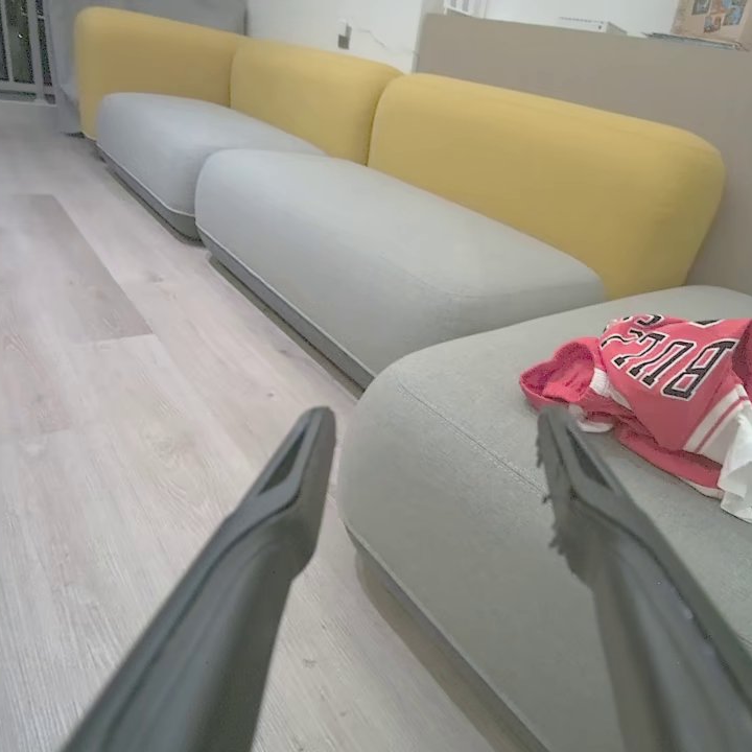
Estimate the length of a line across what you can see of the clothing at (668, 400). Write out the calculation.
Physical size ≈ 14.0 cm
Edges: (639, 455), (711, 321)
Size in pixels = √((711 - 639)² + (455 - 321)²) = 152 px
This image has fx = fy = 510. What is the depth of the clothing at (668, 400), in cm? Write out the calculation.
Distance = focal length · physical size / size in pixels = 510 · 14.0 / 152 = 47.0 cm
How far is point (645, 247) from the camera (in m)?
1.185
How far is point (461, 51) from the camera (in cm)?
184.8
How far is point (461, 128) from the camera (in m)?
1.515
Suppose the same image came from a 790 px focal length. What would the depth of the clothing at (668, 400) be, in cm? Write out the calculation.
Distance = focal length · physical size / size in pixels = 790 · 14.0 / 152 = 72.8 cm
